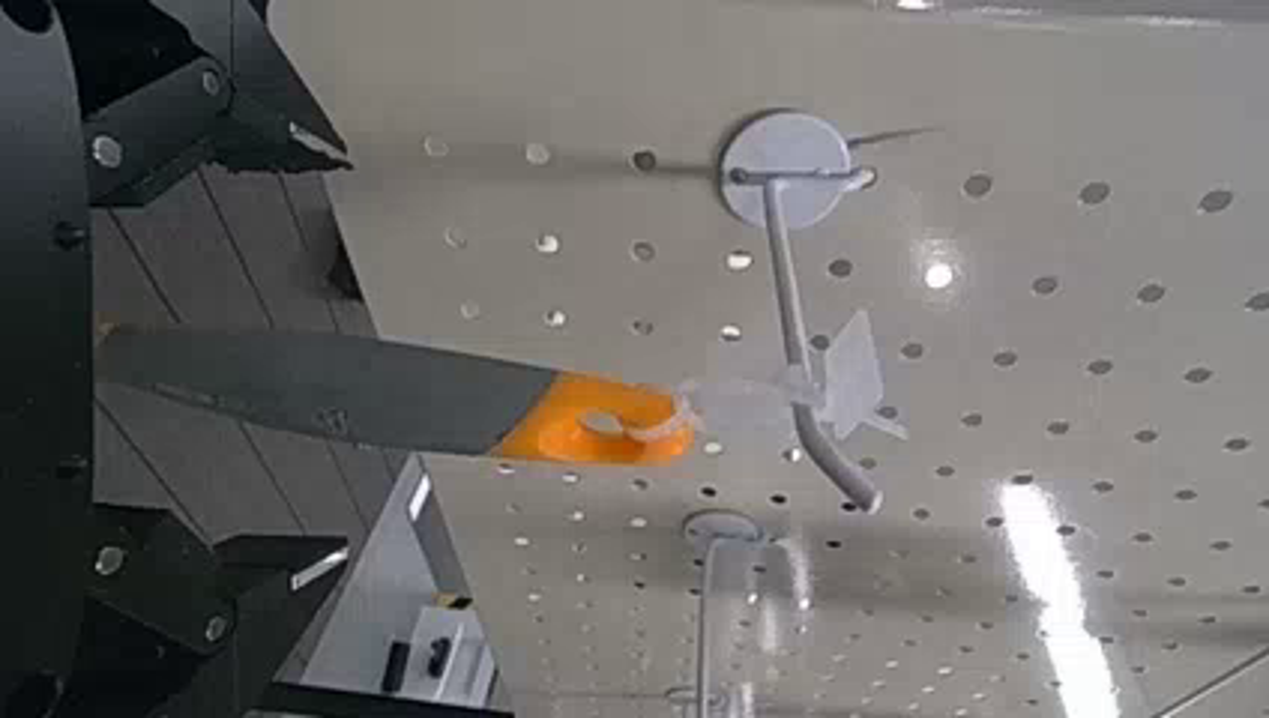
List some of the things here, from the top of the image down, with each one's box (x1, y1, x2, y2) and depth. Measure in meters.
white pegboard: [275, 0, 1269, 718], 0.184 m
white metal hook: [721, 114, 883, 512], 0.169 m
gray and orange handle: [96, 326, 694, 464], 0.116 m
white metal hook: [682, 512, 763, 718], 0.290 m

